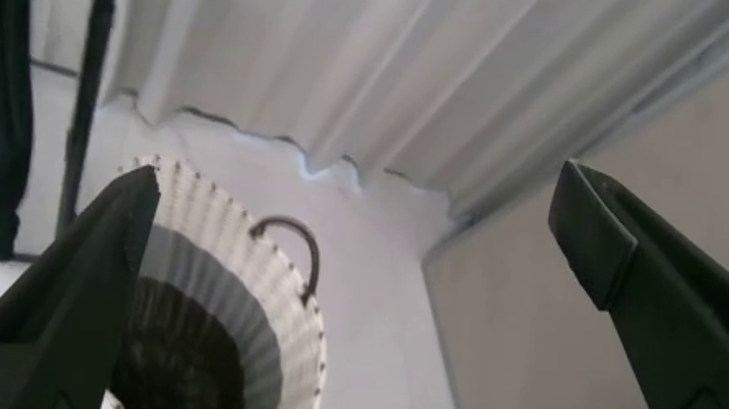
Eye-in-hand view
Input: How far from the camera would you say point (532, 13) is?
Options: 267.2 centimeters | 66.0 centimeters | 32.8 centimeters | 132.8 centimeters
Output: 132.8 centimeters
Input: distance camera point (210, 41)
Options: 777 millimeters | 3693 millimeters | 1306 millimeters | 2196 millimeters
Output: 1306 millimeters
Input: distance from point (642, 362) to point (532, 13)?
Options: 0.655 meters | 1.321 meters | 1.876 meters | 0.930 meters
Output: 1.321 meters
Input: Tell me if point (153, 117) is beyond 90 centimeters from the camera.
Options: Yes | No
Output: Yes
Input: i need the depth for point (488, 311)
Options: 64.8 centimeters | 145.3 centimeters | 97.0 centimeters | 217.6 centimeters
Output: 145.3 centimeters
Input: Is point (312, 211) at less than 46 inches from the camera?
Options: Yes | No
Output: No
